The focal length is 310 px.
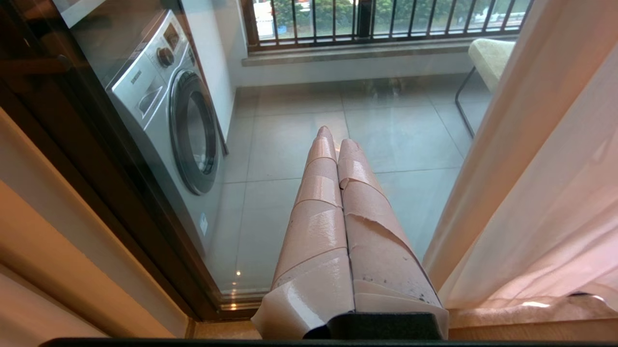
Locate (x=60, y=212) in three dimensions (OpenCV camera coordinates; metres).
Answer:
(-0.332, 0.046, 0.423)

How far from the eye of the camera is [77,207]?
0.462 meters

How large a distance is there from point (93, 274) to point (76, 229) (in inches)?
3.73

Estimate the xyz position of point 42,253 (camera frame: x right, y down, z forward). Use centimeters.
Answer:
(-37.5, 10.7, 44.7)

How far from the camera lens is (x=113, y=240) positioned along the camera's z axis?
0.544 meters

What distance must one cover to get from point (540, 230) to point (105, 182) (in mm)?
797

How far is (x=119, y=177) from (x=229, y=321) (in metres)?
0.633

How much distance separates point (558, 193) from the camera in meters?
0.534

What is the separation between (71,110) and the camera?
37.0 centimetres

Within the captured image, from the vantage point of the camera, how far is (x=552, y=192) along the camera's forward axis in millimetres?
536

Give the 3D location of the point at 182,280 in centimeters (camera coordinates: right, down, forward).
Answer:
(-27.5, 22.9, 70.3)

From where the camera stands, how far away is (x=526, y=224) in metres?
0.622

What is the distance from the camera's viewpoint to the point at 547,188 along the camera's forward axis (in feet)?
1.736

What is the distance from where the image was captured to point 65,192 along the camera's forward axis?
17.37 inches

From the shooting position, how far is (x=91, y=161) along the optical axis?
42.9 cm

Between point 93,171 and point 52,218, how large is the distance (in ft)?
0.253
